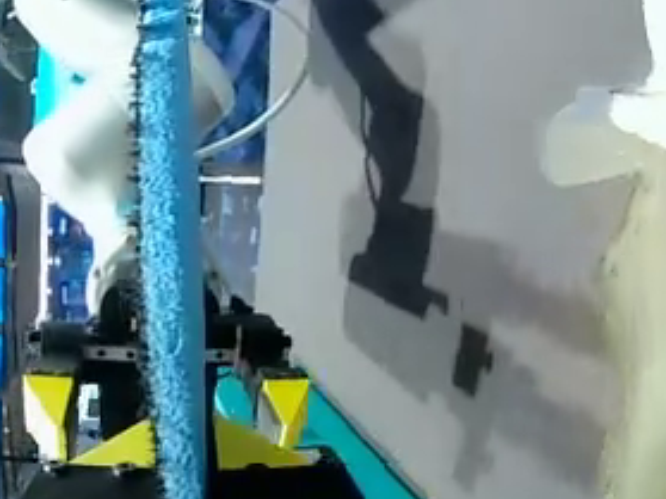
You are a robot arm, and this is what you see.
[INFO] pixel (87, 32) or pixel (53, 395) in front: pixel (53, 395)
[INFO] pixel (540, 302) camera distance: 0.324 metres
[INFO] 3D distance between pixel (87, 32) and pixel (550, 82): 0.387 metres
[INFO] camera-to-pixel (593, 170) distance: 0.131 metres
